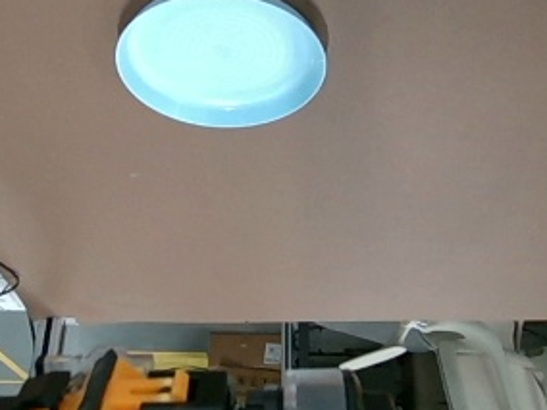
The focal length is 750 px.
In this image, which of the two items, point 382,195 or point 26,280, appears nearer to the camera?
point 382,195

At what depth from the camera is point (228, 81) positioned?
0.67m

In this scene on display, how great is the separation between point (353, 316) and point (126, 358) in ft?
3.48

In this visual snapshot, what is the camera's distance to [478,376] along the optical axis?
5.855ft

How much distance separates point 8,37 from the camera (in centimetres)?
62.6

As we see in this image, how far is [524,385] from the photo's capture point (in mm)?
1812

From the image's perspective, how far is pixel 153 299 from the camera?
45.17 inches

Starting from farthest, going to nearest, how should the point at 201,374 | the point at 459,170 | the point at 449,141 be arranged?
the point at 459,170 > the point at 449,141 > the point at 201,374

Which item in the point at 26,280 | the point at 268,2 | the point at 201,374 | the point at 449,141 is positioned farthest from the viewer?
the point at 26,280

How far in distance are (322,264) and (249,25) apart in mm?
487

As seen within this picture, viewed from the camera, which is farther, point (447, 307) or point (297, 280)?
point (447, 307)

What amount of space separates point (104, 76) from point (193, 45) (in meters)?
0.10

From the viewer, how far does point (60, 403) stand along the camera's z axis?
0.475ft

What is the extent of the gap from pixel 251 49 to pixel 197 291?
1.822 feet

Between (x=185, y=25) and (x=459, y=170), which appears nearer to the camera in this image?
(x=185, y=25)

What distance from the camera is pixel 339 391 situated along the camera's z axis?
147 mm

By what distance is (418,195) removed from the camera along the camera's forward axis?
33.86 inches

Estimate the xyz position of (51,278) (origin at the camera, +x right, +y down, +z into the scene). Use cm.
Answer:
(-32.3, 10.5, 107.7)

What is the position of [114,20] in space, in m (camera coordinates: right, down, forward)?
(-0.133, -0.155, 0.609)

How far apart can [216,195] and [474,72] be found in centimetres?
33.3

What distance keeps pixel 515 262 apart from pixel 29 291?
699 millimetres

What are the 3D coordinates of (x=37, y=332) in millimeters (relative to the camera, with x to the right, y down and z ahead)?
(-405, 217, 1279)

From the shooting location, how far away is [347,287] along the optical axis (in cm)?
109.4
